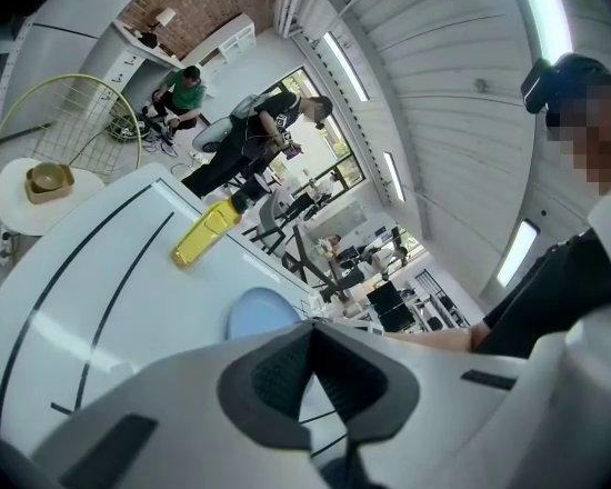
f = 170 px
[request] Where in the image do you see the plate, and how far from the camera (in metres)?
[reply] x=259, y=312, 0.36 m
[request] From where this photo was taken, how far away is pixel x=318, y=396?
[reply] 0.34 m from the camera.
[request] What depth does the camera see pixel x=399, y=113 at?
[reply] Roughly 1.94 m.
